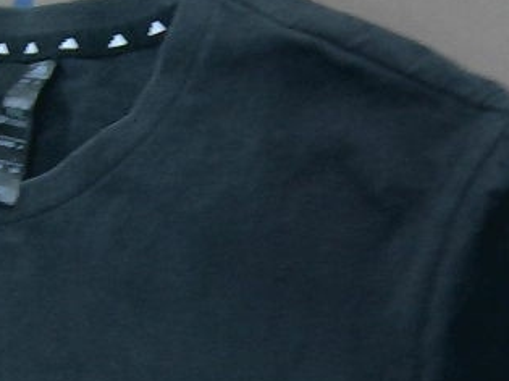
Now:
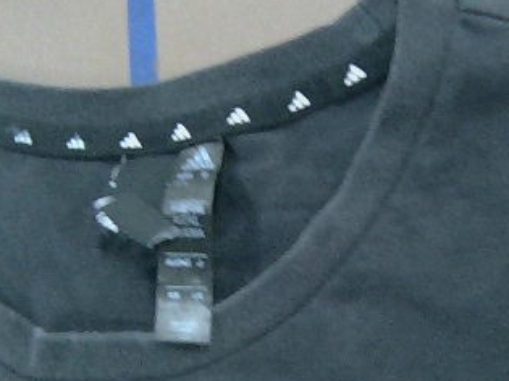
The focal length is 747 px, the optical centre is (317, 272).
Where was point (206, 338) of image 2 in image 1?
[12, 201]
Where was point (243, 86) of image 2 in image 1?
[77, 22]
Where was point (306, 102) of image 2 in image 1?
[121, 43]
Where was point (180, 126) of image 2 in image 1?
[31, 44]
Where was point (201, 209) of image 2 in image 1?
[26, 107]
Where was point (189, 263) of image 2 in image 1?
[13, 146]
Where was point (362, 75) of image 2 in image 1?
[161, 30]
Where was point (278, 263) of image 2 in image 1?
[72, 158]
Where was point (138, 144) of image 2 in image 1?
[6, 52]
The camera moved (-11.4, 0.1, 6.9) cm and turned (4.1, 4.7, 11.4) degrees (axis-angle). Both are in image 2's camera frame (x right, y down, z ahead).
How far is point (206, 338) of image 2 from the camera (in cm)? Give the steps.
In image 1: (12, 201)
Lens distortion: small
Corrected for the turn = (12, 201) rotated by (-4.1, -4.7, -11.4) degrees = (-64, 323)
Shift in x = -64 − 206 = -270 px
Pixels from centre = -64 − 317 = -381 px
Depth = (focal length × move right − pixels from centre × move ahead) / shift = (747 × (-11.4) − (-381) × 6.9) / (-270) = (-8515.8 − (-2628.9)) / (-270) = -5886.9 / (-270) = 21.8 cm
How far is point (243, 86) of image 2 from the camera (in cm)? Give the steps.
In image 1: (77, 22)
Lens distortion: small
Corrected for the turn = (77, 22) rotated by (-4.1, -4.7, -11.4) degrees = (-28, 131)
Shift in x = -28 − 243 = -271 px
Pixels from centre = -28 − 317 = -345 px
Depth = (focal length × move right − pixels from centre × move ahead) / shift = (747 × (-11.4) − (-345) × 6.9) / (-271) = (-8515.8 − (-2380.5)) / (-271) = -6135.3 / (-271) = 22.6 cm
